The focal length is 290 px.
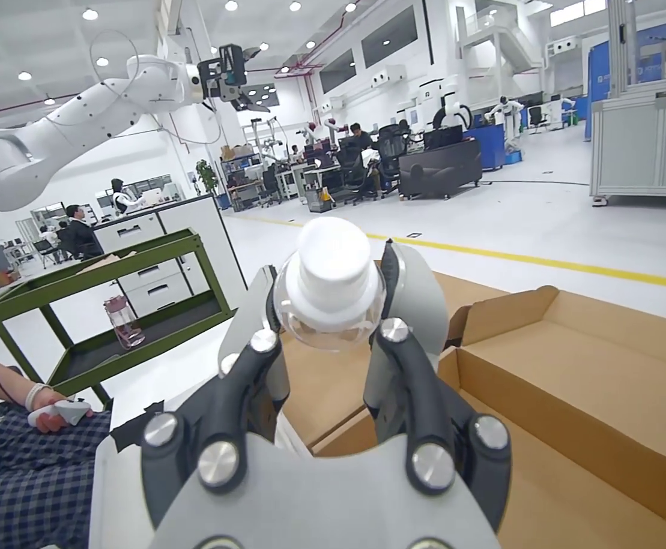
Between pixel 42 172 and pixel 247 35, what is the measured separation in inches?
276.33

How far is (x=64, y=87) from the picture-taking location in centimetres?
551.2

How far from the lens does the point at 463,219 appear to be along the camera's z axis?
113.03 inches

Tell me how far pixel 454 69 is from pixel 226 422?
275.70 inches

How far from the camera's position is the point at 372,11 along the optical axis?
18.426 ft

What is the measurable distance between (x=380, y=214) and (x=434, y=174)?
87.7cm

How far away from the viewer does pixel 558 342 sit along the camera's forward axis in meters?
0.369

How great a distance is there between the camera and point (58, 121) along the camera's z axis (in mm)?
477

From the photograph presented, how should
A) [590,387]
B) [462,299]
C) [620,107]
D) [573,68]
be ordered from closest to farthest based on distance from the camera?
[590,387]
[462,299]
[620,107]
[573,68]

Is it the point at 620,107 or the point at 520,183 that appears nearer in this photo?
the point at 620,107

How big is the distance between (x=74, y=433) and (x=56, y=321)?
797 millimetres

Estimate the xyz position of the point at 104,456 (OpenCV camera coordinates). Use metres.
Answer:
(-0.261, 0.207, 0.316)

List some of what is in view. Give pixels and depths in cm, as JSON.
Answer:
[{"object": "stepped white cap", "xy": [328, 274], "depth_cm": 8.4}]

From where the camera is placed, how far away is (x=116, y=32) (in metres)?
4.617

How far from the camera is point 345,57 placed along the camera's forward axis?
6.446m

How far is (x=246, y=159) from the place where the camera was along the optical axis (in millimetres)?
6252

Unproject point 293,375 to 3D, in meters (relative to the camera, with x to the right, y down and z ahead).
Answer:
(-0.069, 0.172, 0.488)

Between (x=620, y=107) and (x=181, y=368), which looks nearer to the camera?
(x=181, y=368)
